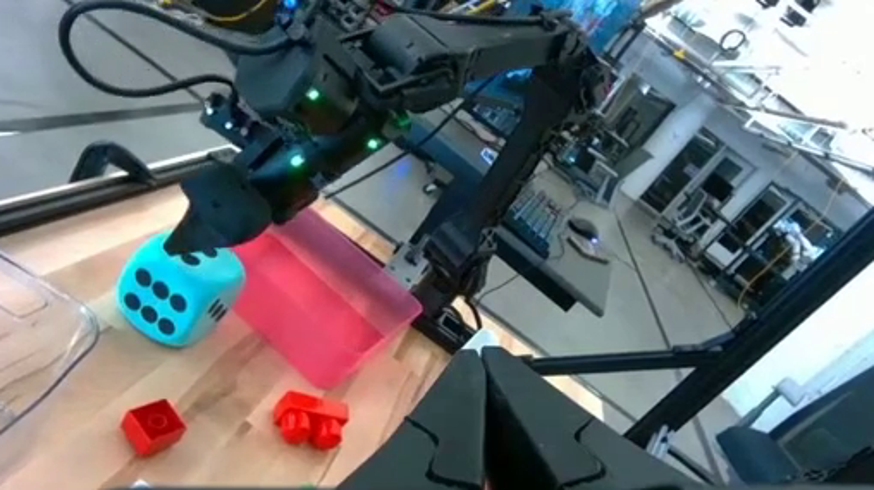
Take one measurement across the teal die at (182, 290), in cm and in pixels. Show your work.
Actual size ≈ 9.4 cm
Edges: (127, 263), (226, 312)
Size in pixels = sqrt((226 - 127)^2 + (312 - 263)^2) = 110 px
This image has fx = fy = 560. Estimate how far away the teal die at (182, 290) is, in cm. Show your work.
Distance from the camera = focal length * actual size / size in pixels = 560 * 9.4 / 110 = 47.9 cm
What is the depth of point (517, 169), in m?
0.683
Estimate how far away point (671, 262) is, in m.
5.093
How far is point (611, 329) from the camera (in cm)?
364.0
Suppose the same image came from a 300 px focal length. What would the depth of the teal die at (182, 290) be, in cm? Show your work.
Distance from the camera = focal length * actual size / size in pixels = 300 * 9.4 / 110 = 25.6 cm
